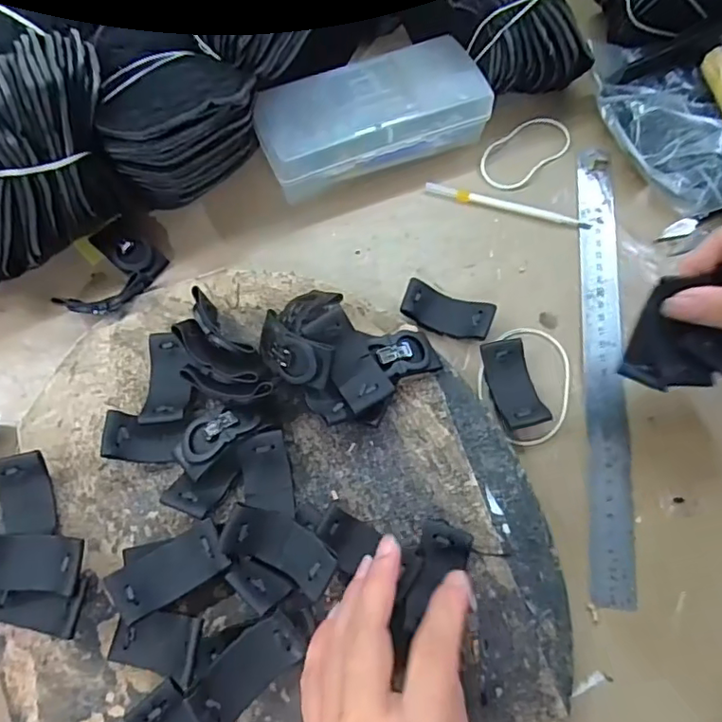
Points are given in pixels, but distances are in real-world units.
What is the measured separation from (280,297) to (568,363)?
0.621 feet

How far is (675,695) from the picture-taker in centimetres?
29.1

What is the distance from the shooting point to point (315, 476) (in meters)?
0.322

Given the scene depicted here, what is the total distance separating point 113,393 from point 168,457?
57 millimetres

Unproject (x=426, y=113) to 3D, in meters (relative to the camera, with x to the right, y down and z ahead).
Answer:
(0.044, -0.165, 0.378)

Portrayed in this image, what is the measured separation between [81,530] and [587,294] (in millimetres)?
341

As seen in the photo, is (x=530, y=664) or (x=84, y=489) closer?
(x=530, y=664)

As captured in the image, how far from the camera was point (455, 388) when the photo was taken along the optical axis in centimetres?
34.1

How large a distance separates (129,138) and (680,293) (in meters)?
0.312

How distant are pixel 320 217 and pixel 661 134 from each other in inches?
9.68

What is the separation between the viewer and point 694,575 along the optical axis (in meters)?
0.316

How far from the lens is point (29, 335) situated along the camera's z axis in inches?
14.54

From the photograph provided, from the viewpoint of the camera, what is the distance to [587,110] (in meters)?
0.426

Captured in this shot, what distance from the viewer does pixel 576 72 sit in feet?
1.308

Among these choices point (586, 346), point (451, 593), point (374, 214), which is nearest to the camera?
point (451, 593)

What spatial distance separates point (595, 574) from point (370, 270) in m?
0.230

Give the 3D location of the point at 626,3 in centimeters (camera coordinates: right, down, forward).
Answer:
(18.8, -25.4, 40.1)

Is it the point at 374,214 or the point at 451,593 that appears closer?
the point at 451,593

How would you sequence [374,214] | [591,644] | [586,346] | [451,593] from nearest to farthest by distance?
[451,593] < [591,644] < [586,346] < [374,214]

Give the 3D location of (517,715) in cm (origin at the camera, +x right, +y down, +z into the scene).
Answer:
(7.7, 17.5, 27.9)

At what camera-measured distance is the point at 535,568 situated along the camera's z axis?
305 millimetres

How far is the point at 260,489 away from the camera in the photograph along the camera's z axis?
314 millimetres

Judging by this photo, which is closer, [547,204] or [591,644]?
[591,644]
